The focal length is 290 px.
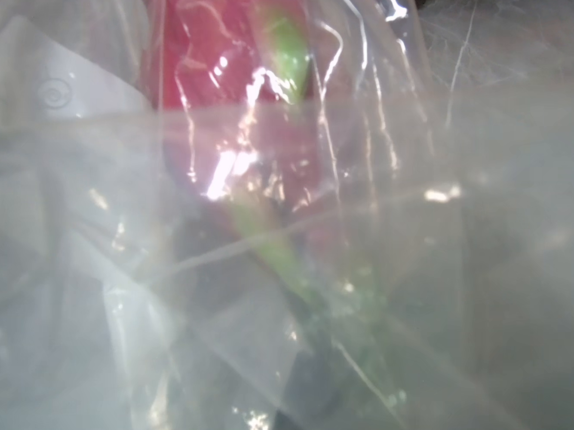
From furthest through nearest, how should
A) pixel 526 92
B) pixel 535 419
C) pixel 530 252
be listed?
pixel 526 92 → pixel 530 252 → pixel 535 419

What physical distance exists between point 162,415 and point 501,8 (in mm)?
336

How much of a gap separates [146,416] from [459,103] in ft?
0.746

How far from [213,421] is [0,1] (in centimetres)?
31.9

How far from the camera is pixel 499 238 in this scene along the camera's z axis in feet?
0.464

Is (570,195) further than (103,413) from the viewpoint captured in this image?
Yes

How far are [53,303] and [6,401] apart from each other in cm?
3.6

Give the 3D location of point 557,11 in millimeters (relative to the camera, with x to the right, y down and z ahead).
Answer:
(221, -155, 213)

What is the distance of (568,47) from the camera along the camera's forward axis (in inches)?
7.71

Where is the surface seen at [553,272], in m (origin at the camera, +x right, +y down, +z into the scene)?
(0.131, 0.026, 0.133)

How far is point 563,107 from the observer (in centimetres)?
17.3

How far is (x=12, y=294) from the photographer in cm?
14.4

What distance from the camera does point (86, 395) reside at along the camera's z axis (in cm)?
12.6

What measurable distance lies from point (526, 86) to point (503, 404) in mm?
184

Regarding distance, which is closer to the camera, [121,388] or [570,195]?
[121,388]

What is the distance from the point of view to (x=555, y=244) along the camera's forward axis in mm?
138

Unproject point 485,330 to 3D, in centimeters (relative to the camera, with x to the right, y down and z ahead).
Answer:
(9.0, 4.9, 12.6)

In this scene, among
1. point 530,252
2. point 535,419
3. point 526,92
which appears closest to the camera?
point 535,419

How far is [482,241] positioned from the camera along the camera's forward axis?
14.1 centimetres

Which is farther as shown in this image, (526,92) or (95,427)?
(526,92)

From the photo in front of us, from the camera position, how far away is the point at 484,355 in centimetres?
12.2

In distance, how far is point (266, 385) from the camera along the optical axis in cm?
12.2

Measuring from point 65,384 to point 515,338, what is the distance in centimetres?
19.4
